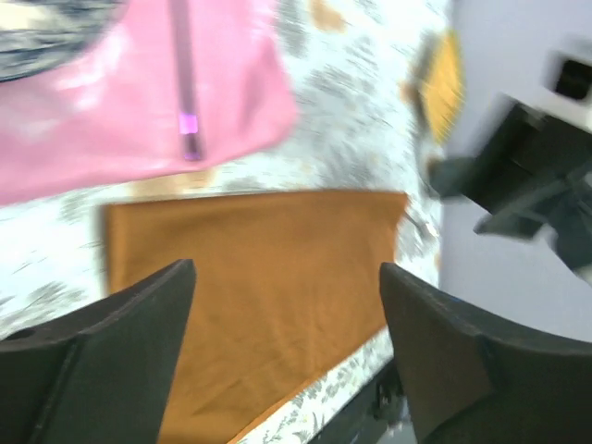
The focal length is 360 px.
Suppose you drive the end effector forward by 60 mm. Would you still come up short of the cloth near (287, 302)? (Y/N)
Y.
